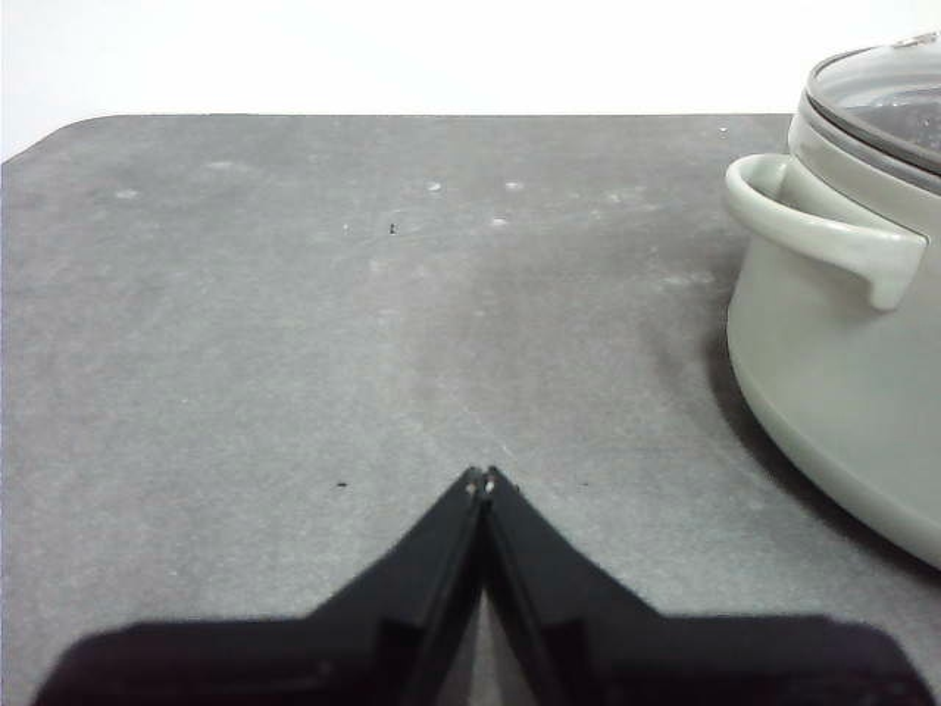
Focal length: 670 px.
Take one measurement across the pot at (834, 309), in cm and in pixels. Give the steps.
Actual size ~ 18.0 cm
Opposite edges: (833, 59), (833, 496)
Size in the image = 496 - 59 = 437 px
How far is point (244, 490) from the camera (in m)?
0.267
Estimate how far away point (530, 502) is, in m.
0.263
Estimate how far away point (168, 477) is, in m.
0.272
